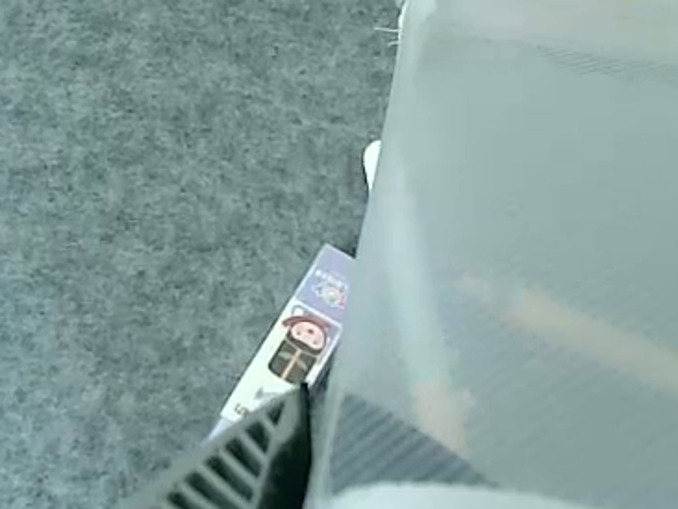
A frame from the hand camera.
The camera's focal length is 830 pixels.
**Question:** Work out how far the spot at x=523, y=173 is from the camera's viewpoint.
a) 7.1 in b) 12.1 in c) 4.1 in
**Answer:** a) 7.1 in

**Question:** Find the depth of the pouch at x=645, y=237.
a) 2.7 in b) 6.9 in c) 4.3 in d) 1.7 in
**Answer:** b) 6.9 in

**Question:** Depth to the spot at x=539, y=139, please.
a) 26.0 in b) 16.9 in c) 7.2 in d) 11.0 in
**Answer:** c) 7.2 in

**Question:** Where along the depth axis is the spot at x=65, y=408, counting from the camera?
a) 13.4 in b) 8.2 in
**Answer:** b) 8.2 in

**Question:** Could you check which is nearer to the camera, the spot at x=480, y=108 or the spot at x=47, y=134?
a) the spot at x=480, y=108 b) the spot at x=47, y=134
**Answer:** a) the spot at x=480, y=108

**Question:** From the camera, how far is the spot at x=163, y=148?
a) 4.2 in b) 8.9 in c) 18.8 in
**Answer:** b) 8.9 in

